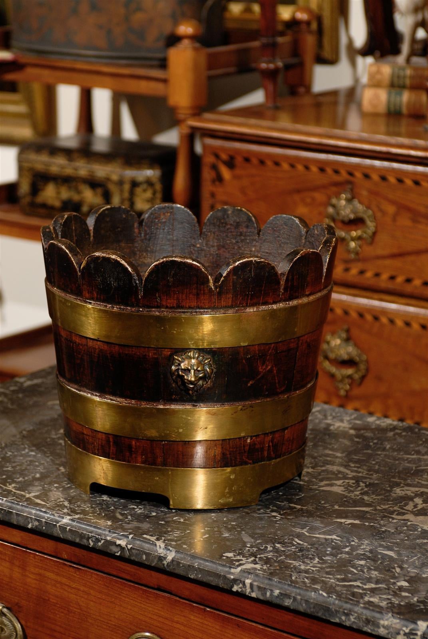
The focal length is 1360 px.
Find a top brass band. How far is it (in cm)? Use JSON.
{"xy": [188, 324], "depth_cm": 142.6}
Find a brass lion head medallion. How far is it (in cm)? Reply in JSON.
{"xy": [191, 370], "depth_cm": 143.4}
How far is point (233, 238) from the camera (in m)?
1.69
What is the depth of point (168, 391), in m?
1.46
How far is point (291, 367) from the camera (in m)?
1.49
